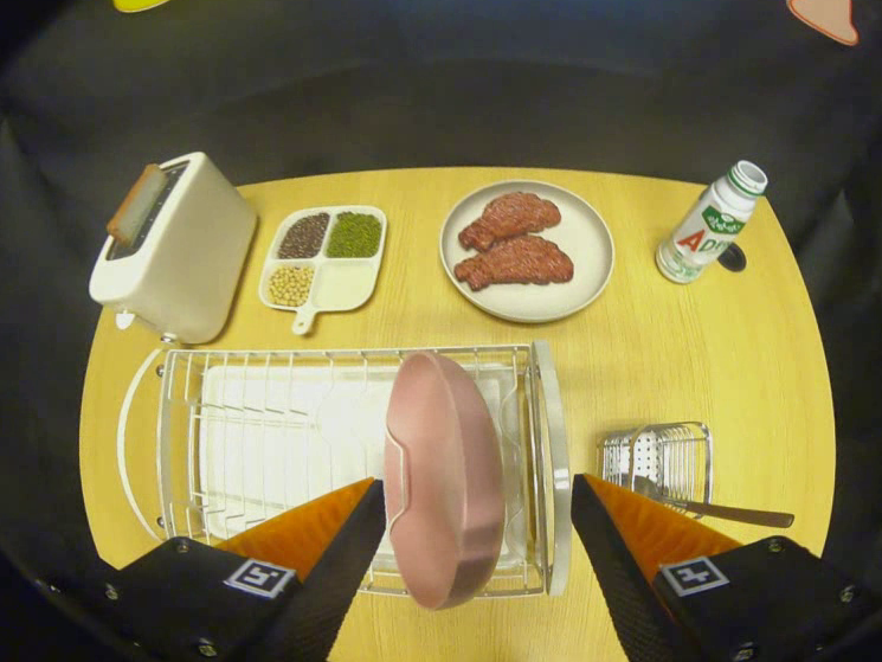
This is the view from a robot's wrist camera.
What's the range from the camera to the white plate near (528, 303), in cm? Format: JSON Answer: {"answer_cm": 41.0}
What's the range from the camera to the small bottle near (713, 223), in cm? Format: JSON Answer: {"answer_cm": 31.7}
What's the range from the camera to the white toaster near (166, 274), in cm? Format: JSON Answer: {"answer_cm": 28.8}
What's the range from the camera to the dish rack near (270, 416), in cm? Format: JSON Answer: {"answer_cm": 35.8}
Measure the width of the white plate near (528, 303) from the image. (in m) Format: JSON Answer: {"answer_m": 0.198}
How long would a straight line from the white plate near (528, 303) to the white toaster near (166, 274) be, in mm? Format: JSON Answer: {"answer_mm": 388}
